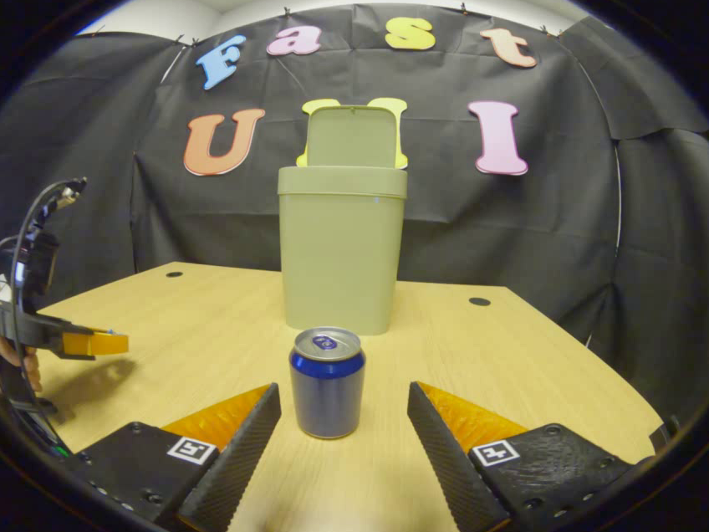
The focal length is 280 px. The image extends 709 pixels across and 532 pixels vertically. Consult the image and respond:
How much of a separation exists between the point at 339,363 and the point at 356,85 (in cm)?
93.7

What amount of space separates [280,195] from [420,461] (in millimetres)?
423

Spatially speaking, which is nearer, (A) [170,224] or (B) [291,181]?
(B) [291,181]

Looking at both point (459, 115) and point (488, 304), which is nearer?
point (488, 304)

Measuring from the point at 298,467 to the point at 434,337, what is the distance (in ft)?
1.067

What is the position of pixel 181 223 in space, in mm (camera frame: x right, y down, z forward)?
(-617, -176, 794)

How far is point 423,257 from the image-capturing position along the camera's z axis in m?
0.760

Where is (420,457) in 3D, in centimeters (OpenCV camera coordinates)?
(6.3, 19.9, 17.9)

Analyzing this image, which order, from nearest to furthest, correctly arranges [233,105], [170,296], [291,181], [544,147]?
[291,181], [170,296], [544,147], [233,105]

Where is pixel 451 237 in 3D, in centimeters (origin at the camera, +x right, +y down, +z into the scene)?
(28.0, -9.3, 73.3)

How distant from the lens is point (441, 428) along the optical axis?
0.092m

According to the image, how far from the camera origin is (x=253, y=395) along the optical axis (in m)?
0.125

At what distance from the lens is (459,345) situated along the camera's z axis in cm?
39.6

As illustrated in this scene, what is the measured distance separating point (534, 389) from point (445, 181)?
0.643 m

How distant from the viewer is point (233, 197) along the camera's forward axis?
778 millimetres

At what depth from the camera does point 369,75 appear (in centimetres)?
69.1

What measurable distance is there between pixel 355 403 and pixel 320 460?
0.243 feet

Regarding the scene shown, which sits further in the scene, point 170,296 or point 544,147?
point 544,147

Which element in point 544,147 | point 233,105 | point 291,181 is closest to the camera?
point 291,181

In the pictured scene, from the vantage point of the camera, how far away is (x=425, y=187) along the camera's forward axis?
72.2 centimetres

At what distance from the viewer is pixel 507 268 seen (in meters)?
0.717

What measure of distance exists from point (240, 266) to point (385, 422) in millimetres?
742

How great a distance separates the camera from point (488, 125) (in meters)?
0.622
